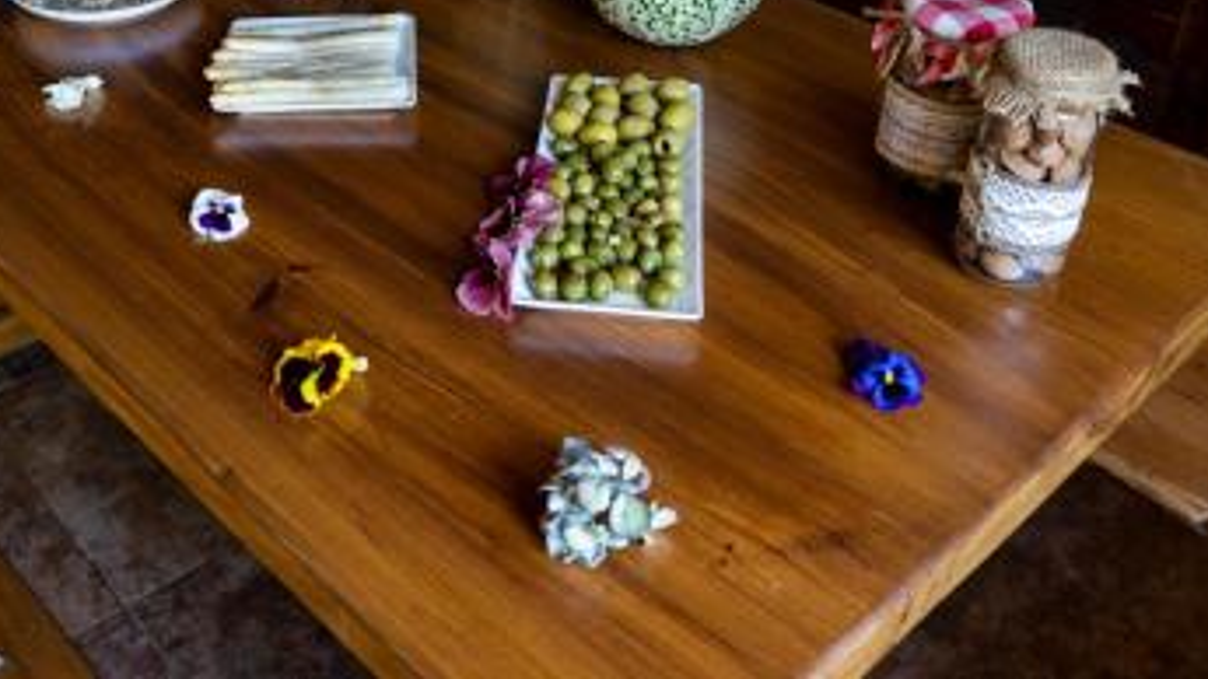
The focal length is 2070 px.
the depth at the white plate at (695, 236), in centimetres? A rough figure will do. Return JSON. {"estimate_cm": 173}
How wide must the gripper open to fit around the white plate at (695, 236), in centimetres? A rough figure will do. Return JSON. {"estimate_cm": 16}
